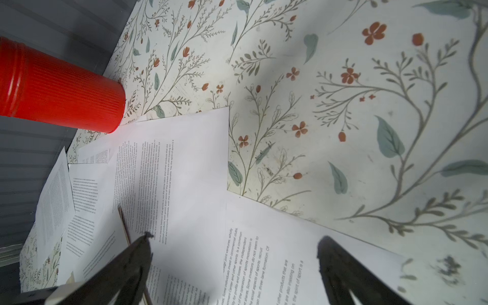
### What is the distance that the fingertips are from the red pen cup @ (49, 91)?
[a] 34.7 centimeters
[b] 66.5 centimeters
[a] 34.7 centimeters

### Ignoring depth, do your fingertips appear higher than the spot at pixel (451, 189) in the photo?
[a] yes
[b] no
[b] no

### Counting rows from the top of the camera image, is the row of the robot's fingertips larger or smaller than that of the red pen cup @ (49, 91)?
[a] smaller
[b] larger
[b] larger

